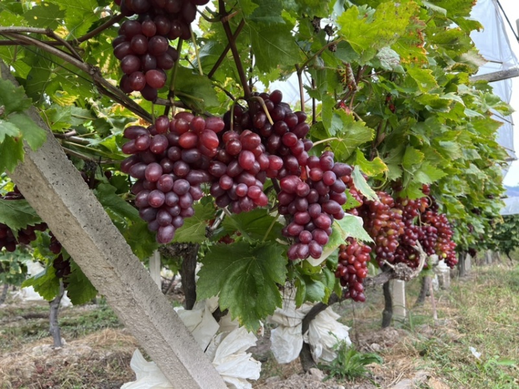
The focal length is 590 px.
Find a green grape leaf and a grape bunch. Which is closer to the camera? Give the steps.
Green grape leaf: at (244, 279), depth: about 103.2 cm
Grape bunch: at (170, 168), depth: about 71.0 cm
Comparison: 71.0 < 103.2
Answer: grape bunch
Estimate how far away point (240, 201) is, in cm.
73.7
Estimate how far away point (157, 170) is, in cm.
70.0
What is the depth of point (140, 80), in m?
0.680
